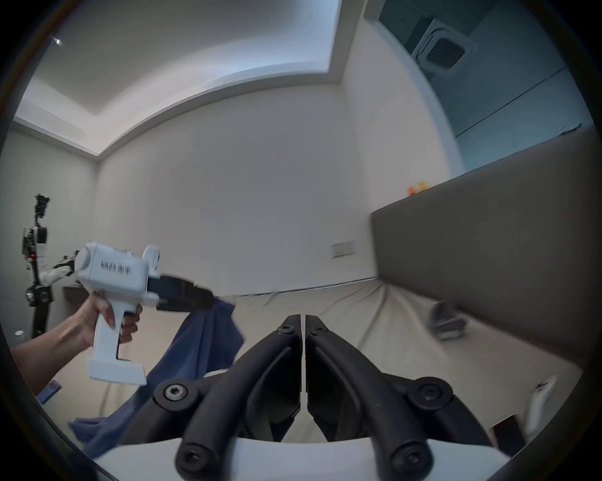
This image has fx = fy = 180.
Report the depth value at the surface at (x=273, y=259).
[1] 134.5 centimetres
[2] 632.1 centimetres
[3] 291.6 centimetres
1

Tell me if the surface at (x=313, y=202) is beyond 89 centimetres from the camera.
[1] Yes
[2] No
1

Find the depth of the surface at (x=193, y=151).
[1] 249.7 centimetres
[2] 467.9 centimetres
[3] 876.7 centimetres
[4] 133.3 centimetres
4

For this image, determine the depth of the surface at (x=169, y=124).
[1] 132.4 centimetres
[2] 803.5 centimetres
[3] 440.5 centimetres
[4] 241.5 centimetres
1

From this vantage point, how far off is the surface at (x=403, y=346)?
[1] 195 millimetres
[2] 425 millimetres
2

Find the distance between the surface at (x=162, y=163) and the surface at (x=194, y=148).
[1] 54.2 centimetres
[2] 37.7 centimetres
2

